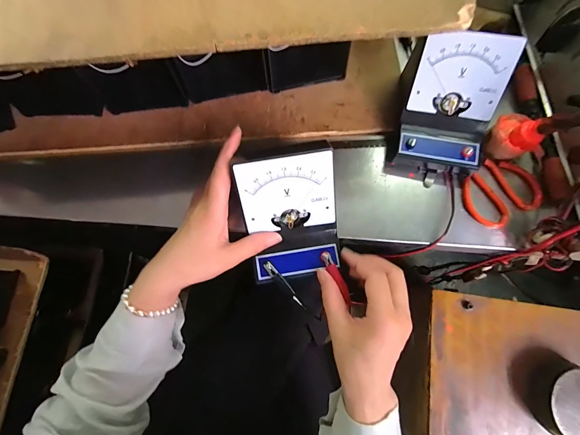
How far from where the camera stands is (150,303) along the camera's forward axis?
0.27 metres

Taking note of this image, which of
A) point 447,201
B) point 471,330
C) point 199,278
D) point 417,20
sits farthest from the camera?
point 471,330

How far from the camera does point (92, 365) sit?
278mm

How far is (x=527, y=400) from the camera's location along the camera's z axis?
403mm

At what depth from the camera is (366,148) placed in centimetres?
36.5

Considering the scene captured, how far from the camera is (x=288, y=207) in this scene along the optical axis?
0.29 meters

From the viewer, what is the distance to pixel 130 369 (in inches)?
11.05

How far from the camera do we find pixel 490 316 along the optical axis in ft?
1.37

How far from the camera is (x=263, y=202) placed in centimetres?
28.7

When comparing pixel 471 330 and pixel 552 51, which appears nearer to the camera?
pixel 552 51

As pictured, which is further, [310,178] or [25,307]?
[25,307]

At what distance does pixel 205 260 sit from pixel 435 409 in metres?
0.37

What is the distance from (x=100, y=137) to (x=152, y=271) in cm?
19.9

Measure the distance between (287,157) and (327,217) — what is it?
0.08 m

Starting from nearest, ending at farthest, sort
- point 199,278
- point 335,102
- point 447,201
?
point 199,278
point 447,201
point 335,102

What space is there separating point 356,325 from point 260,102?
28.9 centimetres

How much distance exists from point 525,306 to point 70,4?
2.066ft

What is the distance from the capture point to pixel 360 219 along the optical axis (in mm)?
341

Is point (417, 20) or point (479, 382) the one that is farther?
point (479, 382)

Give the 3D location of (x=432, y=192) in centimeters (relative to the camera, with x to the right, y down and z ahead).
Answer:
(17.0, -3.0, 34.8)

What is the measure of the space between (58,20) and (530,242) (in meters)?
0.50

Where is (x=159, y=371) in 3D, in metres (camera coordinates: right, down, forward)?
(-0.146, 0.173, 0.326)

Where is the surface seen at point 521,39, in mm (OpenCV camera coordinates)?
(228, -175, 286)
